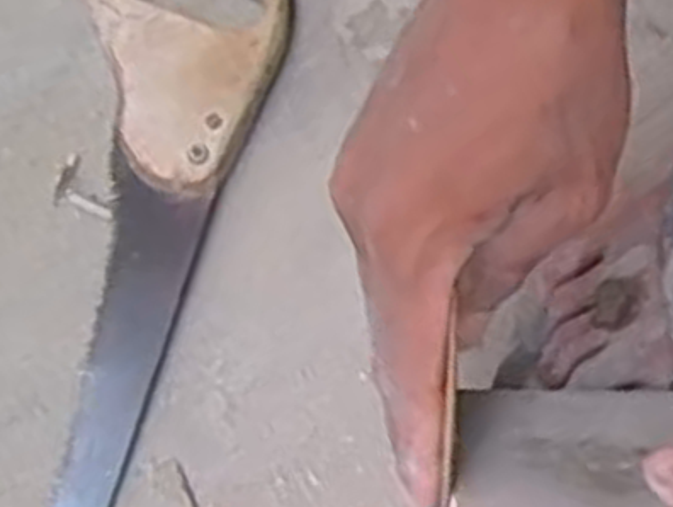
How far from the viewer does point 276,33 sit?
1.787ft

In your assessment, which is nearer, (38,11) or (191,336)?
(191,336)

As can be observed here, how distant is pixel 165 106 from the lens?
1.736 feet

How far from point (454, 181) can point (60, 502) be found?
0.746 feet

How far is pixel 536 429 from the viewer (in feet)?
1.205

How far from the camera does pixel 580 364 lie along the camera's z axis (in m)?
0.419

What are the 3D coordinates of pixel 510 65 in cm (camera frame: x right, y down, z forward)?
(4.5, -4.8, 32.0)

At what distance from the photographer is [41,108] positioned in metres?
0.552

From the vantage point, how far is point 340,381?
490 millimetres

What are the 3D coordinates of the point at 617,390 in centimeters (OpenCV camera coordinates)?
(8.9, 4.3, 39.2)

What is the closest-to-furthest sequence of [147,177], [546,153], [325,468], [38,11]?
[546,153]
[325,468]
[147,177]
[38,11]

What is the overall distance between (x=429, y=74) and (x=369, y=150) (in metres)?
0.026

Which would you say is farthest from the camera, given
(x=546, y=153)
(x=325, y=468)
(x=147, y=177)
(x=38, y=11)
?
(x=38, y=11)

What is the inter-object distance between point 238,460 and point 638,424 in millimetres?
168

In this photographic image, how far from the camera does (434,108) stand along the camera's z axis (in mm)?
327

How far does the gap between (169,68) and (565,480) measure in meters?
0.275

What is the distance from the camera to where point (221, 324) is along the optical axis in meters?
0.501

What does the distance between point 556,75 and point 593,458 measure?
0.361ft

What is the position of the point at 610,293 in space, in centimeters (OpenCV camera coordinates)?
(9.5, 1.4, 42.8)

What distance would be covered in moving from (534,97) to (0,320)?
10.65 inches

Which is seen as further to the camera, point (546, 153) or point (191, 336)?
point (191, 336)

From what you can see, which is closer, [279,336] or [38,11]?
[279,336]

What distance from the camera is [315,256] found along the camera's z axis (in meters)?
0.512
